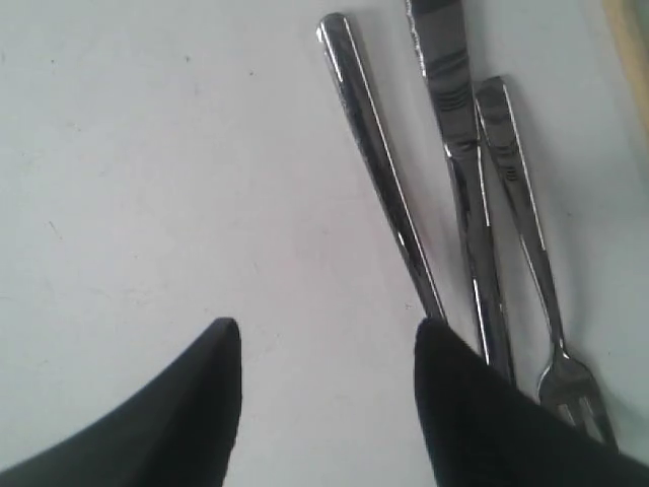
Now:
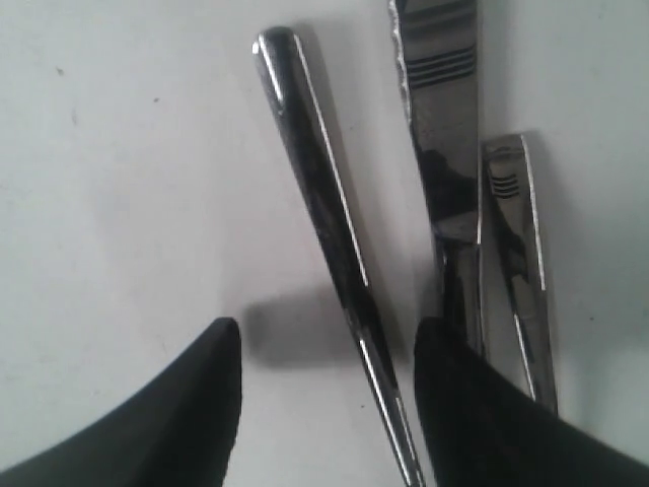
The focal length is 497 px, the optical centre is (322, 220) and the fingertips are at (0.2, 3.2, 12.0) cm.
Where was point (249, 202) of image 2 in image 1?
[315, 142]
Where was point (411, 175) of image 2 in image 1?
[427, 114]
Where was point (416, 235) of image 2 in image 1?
[434, 161]
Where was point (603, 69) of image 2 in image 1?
[551, 25]
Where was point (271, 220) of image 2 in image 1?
[330, 154]
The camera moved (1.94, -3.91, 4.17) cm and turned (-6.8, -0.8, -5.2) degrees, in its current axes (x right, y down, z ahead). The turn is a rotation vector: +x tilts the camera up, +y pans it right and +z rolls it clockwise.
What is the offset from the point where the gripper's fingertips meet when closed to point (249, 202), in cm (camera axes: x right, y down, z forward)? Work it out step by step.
Same point in image 1: (315, 142)
Lens distortion: small
Without the rotation = (315, 142) rotated by (6.8, 0.8, 5.2) degrees = (332, 80)
Shift in y = 80 - 202 = -122 px
Pixels from centre = 80 - 220 = -140 px
Depth = (focal length * move down - pixels from centre * move ahead) / shift = (497 * (-3.91) - (-140) * 4.17) / (-122) = (-1943.27 - (-583.8)) / (-122) = -1359.47 / (-122) = 11.1 cm
Right of the camera = (x - centre x) * depth / focal length = (249 - 322) * 11.1 / 497 = -1.6 cm
Down from the camera = (y - centre y) * depth / focal length = (202 - 220) * 11.1 / 497 = -0.4 cm
From the fingertips = (right, down, depth) - fingertips = (-1.6, -0.4, 11.1) - (0.2, 3.2, 12.0) = (-1.8, -3.6, -0.9) cm
Is that point where the fingertips would close? no
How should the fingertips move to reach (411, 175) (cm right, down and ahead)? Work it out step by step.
Same point in image 1: (427, 114)
Lens distortion: small
Without the rotation = (427, 114) rotated by (6.8, 0.8, 5.2) degrees = (450, 61)
Shift in y = 61 - 175 = -114 px
Pixels from centre = 61 - 220 = -159 px
Depth = (focal length * move down - pixels from centre * move ahead) / shift = (497 * (-3.91) - (-159) * 4.17) / (-114) = (-1943.27 - (-663.03)) / (-114) = -1280.24 / (-114) = 11.2 cm
Right of the camera = (x - centre x) * depth / focal length = (411 - 322) * 11.2 / 497 = 2.0 cm
Down from the camera = (y - centre y) * depth / focal length = (175 - 220) * 11.2 / 497 = -1.0 cm
From the fingertips = (right, down, depth) - fingertips = (2.0, -1.0, 11.2) - (0.2, 3.2, 12.0) = (1.8, -4.2, -0.8) cm
Is that point where the fingertips would close? no
